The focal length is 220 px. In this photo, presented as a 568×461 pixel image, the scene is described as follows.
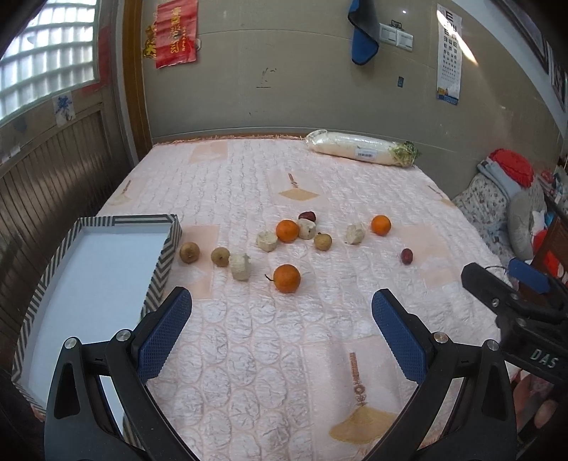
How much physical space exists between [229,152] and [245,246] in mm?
354

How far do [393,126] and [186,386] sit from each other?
1.076 metres

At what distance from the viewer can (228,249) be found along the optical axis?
11.89 inches

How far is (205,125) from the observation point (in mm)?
739

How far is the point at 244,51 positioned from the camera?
567mm

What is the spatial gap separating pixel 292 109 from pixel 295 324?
768mm

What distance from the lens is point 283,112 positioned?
29.38 inches

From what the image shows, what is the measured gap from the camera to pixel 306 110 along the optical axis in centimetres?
74.7

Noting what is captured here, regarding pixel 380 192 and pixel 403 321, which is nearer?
pixel 403 321

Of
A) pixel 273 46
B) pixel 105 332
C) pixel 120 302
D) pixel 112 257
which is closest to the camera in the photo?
pixel 105 332

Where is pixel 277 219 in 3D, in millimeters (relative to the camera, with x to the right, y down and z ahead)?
(-6, -20, 357)

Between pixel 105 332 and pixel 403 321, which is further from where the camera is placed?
pixel 105 332

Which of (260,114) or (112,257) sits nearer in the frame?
(112,257)

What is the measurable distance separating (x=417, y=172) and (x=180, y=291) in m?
0.673

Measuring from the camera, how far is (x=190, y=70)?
1.911 feet

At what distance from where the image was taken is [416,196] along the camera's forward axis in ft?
1.459

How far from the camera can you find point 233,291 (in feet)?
0.825

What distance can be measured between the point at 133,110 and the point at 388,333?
0.905 meters

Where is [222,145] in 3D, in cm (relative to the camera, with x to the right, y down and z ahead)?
(-17.2, -25.3, 58.9)

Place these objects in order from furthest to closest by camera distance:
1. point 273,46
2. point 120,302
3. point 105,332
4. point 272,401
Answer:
point 273,46 → point 120,302 → point 105,332 → point 272,401

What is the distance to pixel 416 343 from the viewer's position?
61 mm

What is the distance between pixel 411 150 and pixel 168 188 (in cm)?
64.4

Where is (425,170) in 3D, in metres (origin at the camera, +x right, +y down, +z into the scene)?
(0.790, -0.335, 0.972)
